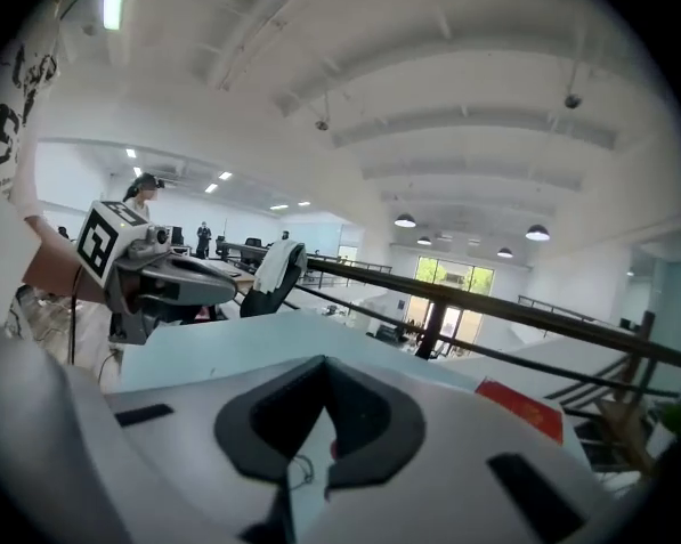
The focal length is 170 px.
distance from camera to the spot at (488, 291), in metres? That's 5.027 metres.
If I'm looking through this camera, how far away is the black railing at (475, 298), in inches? Estimated at 25.7 inches.
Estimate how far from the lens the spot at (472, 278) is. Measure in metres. 5.246 metres.
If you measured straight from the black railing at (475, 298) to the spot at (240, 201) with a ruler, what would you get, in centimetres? It comes to 669.5 centimetres.
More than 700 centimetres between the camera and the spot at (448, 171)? no
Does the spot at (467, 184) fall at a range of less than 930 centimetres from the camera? yes
